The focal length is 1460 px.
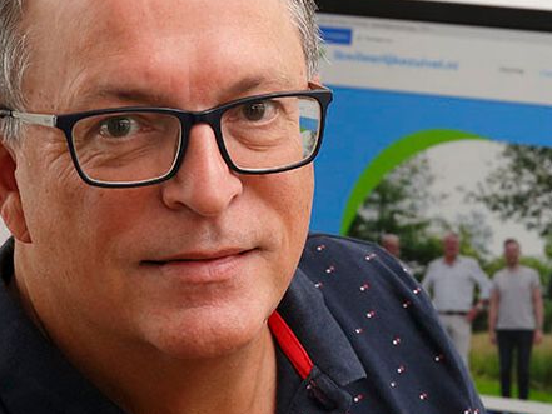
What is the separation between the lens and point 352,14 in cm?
150

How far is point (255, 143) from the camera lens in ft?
2.99

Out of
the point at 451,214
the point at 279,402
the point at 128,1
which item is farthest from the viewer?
the point at 451,214

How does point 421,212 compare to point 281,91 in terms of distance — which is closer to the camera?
point 281,91

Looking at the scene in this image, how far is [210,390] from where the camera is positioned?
97cm

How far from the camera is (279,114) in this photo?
923mm

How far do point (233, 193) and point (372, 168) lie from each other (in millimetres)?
633

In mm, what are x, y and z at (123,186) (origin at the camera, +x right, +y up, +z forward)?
(-89, 11, 859)

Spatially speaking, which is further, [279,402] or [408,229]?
[408,229]

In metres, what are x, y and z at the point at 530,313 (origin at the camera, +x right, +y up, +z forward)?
(0.26, -0.11, 1.46)

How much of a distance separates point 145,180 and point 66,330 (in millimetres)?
136

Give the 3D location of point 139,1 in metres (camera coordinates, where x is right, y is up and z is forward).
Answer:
(-0.08, 0.12, 0.86)

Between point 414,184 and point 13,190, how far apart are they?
62 cm

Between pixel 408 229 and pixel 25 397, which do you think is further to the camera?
pixel 408 229

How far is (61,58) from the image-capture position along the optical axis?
34.4 inches

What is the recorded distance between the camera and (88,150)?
870 millimetres

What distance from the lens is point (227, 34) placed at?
2.89 ft

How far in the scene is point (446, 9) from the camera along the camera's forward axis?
147 centimetres

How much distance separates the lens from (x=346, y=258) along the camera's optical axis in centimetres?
119

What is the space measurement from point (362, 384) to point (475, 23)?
0.50 m

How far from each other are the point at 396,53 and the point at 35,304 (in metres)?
0.64

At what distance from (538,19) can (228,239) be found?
66 cm

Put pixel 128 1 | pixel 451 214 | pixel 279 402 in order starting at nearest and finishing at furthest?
pixel 128 1 < pixel 279 402 < pixel 451 214
